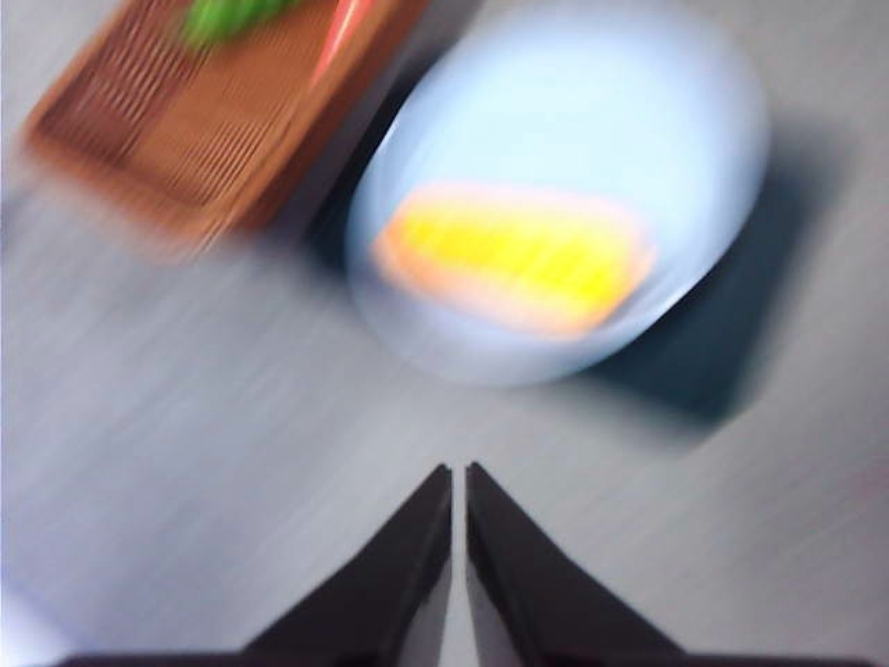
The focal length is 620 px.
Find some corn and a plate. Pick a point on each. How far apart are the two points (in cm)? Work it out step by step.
Corn: pixel (514, 257), depth ≈ 30.8 cm
Plate: pixel (667, 125), depth ≈ 34.9 cm
Offset across the image ≈ 11.8 cm
Depth offset = 34.9 − 30.8 = 4.1 cm
Total distance = √(offset across the image² + depth offset²) = √(11.8² + 4.1²) = 12.5 cm
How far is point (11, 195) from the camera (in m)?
0.481
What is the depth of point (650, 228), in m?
0.339
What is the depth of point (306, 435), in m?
0.349
